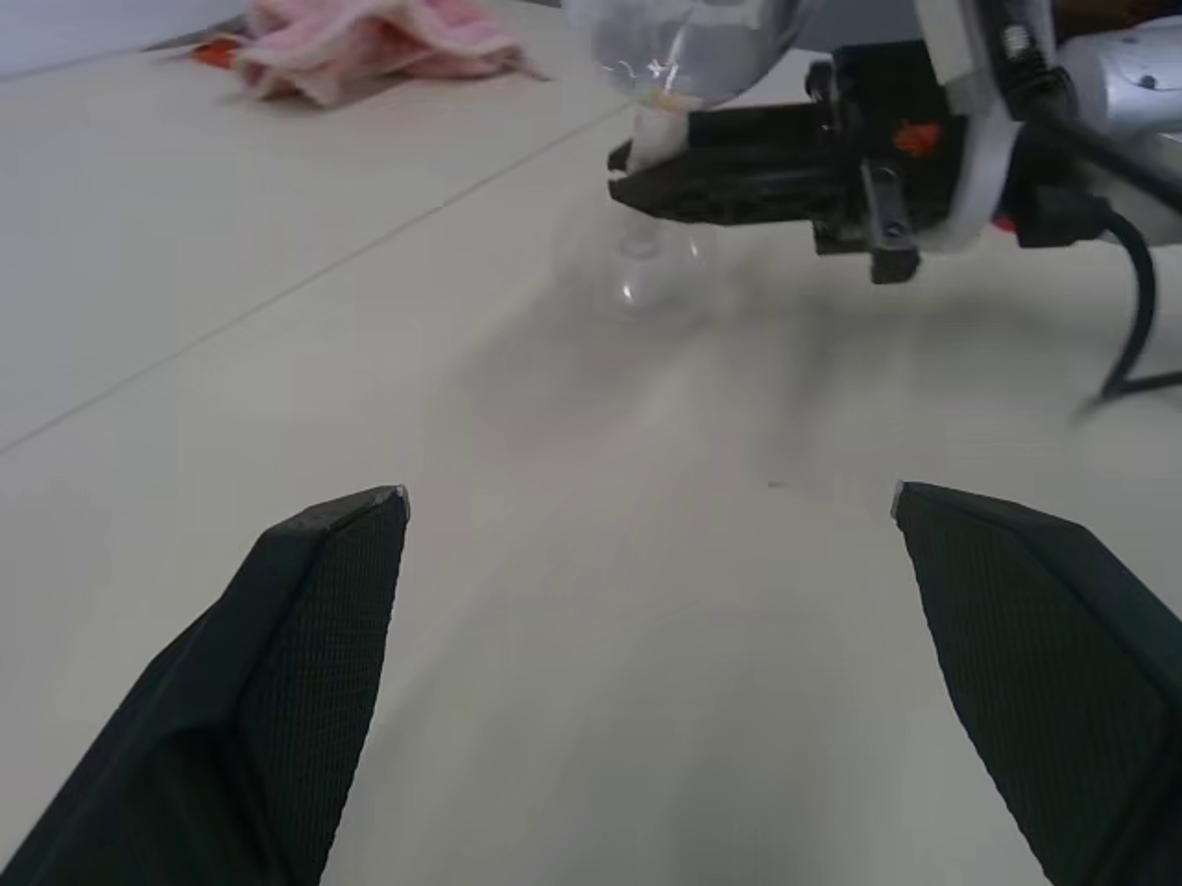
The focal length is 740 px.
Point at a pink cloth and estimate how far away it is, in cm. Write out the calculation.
Position in the image: (318, 45)
Edges: (239, 52), (521, 52)
Size in the image = 521 - 239 = 282 px
True size ~ 21.9 cm
Distance from the camera = focal length * true size / size in the image = 740 * 21.9 / 282 = 57.5 cm
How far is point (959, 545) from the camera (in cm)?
8.8
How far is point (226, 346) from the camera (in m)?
0.31
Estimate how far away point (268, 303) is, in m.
0.34
